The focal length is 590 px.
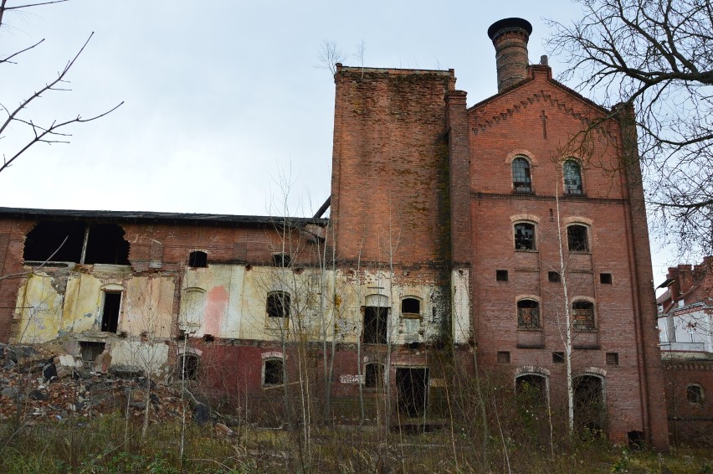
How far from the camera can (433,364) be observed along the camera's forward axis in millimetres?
20375

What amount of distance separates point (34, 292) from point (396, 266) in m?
13.1

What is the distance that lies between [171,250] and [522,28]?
66.4 ft

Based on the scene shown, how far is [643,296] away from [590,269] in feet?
6.84

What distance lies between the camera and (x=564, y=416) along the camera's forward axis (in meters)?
16.5

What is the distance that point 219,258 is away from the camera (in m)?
21.7

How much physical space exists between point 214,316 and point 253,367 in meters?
2.31

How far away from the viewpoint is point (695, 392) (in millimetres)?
24703

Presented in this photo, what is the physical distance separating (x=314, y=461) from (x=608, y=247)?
17.1m

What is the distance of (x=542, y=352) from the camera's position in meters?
20.7

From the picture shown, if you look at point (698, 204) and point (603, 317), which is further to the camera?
point (603, 317)

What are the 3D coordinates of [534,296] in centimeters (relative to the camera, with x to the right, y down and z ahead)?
(643, 213, 2130)

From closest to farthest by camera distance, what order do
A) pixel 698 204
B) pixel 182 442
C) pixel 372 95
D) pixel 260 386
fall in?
pixel 698 204
pixel 182 442
pixel 260 386
pixel 372 95

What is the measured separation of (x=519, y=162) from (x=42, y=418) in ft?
58.9

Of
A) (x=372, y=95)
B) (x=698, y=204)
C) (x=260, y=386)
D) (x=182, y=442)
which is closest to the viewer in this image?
(x=698, y=204)

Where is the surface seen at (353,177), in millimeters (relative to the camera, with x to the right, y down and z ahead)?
(-114, -2300, 22969)

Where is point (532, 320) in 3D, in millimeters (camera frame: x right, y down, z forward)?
(6349, 3001, 21234)

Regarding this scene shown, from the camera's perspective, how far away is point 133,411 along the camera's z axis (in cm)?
1542

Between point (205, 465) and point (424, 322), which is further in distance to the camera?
point (424, 322)

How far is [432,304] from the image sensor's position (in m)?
21.5

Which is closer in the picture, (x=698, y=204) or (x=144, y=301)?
(x=698, y=204)

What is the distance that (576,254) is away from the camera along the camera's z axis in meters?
21.9

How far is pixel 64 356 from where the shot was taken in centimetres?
1944
